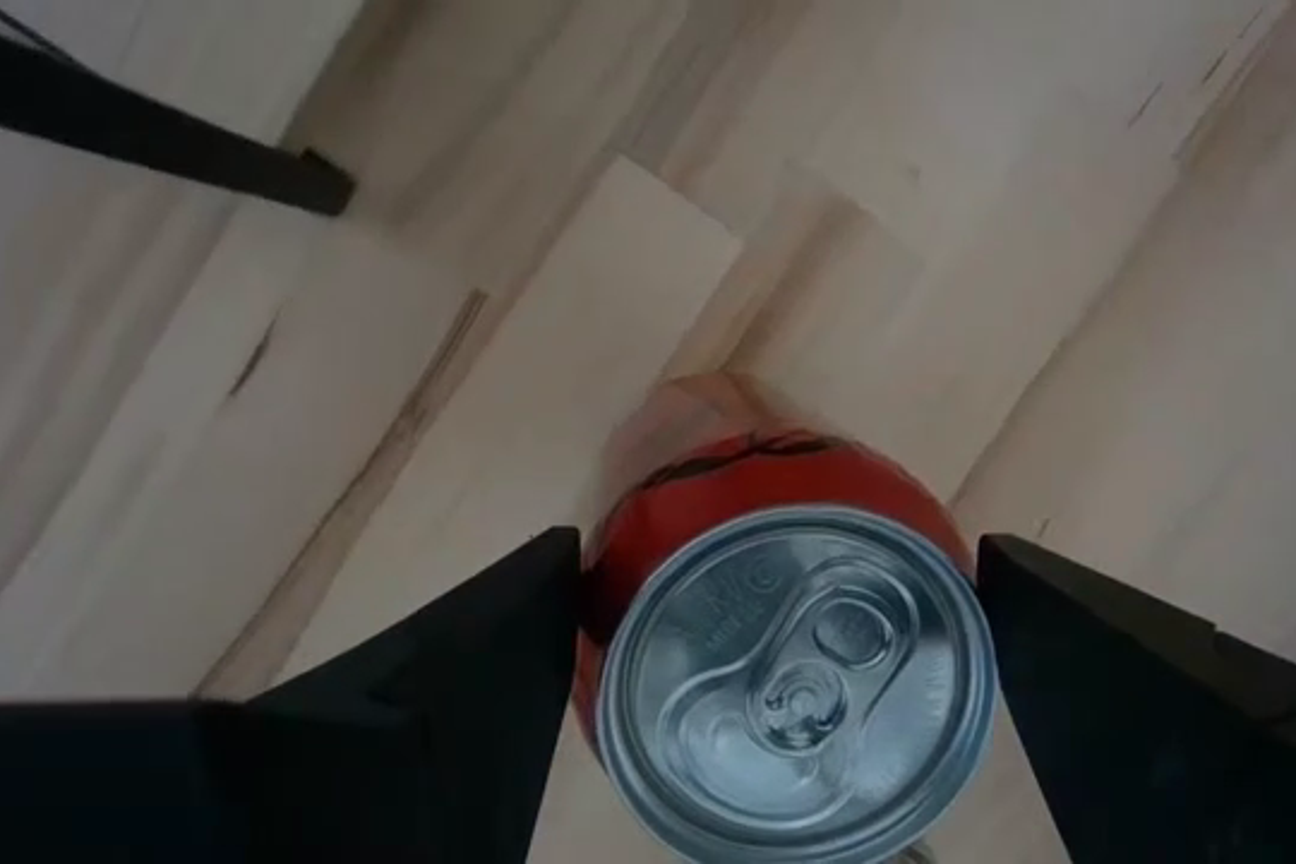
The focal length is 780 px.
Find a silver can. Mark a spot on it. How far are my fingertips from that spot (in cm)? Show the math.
Where the fingertips would meet: pixel (801, 575), depth: about 11.0 cm
Silver can: pixel (798, 704), depth: about 9.8 cm
Forward = object depth - fingertip depth = 9.8 - 11.0 = -1.2 cm
Right of the fingertips: about -0.1 cm
Down from the fingertips: about 1.4 cm
Total distance = sqrt(forward^2 + right^2 + down^2) = sqrt((-1.2)^2 + (-0.1)^2 + 1.4^2) = 1.8 cm
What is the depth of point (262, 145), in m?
0.149
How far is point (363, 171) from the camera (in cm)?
19.5
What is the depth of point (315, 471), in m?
0.206
